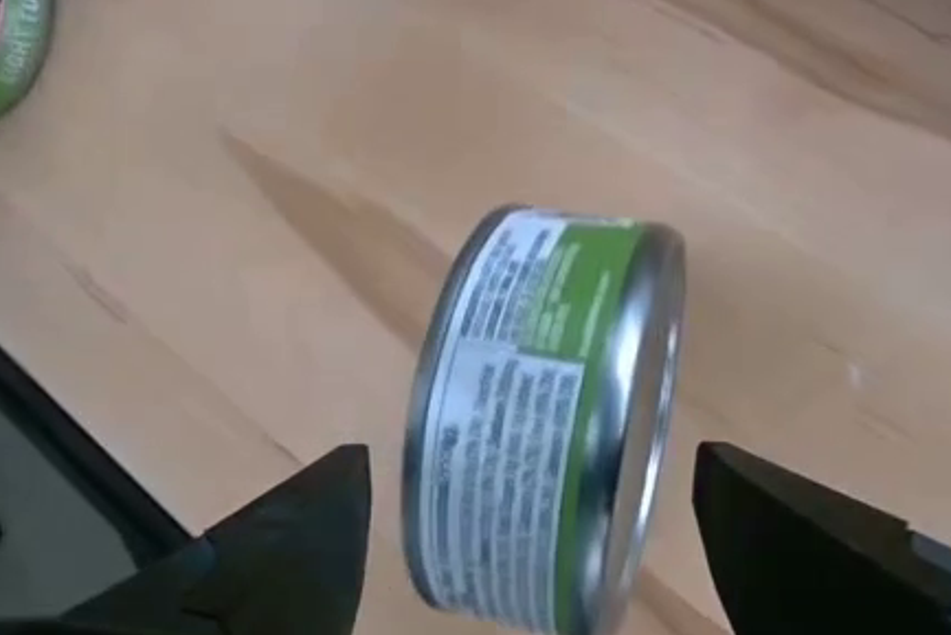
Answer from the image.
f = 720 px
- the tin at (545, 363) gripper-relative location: Right 1 millimetre, up 15 millimetres, forward 7 millimetres.
